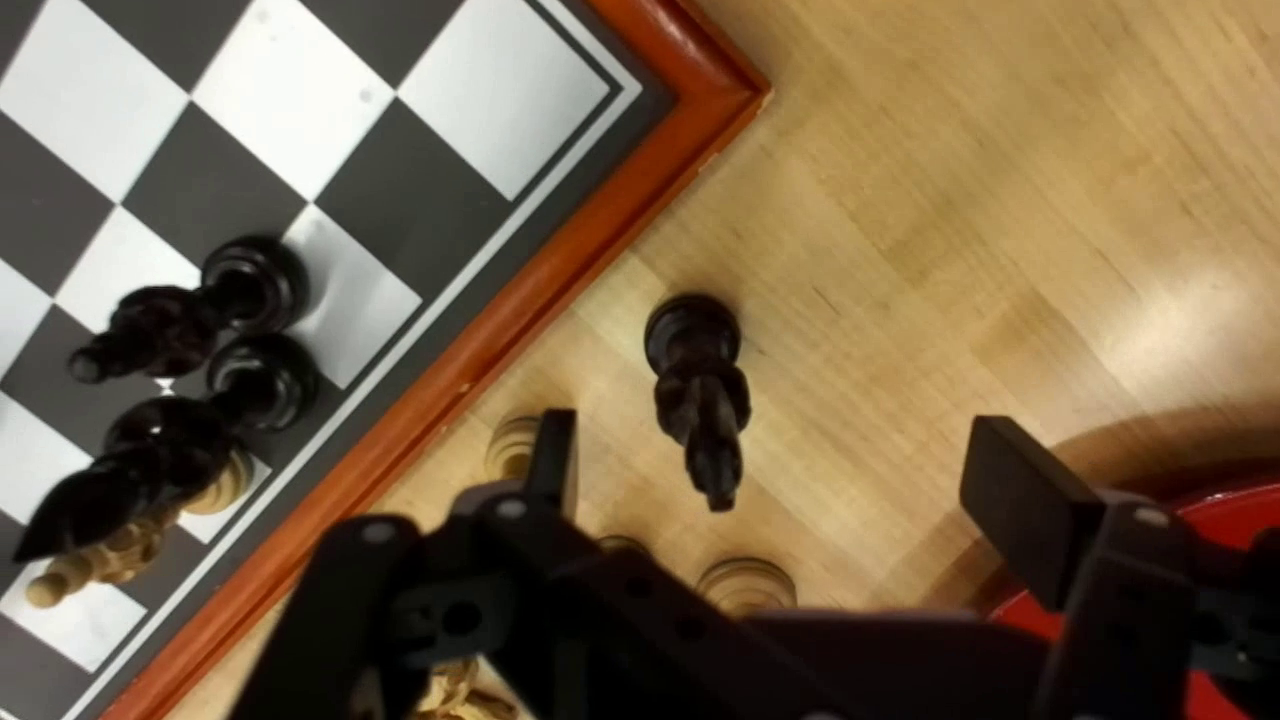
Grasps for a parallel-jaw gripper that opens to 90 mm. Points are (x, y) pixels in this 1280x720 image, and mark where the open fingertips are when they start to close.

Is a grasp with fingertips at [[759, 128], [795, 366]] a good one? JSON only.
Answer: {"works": false, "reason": "misses"}

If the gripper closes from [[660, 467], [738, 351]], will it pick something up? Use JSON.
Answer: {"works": true}

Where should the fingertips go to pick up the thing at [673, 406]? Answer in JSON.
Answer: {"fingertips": [[628, 427], [781, 409]]}

